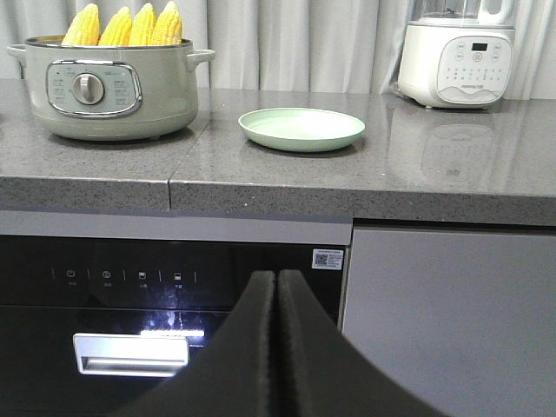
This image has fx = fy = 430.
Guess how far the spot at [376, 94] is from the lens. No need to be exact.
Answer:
43 in
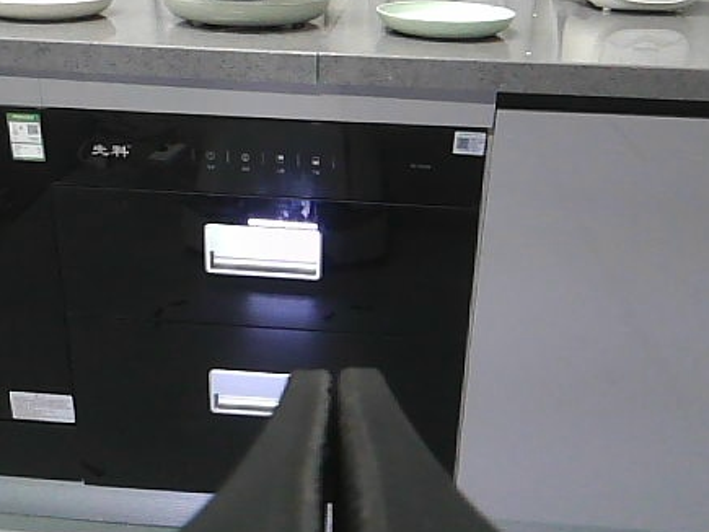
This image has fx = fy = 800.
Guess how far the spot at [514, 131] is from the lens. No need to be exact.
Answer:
41 in
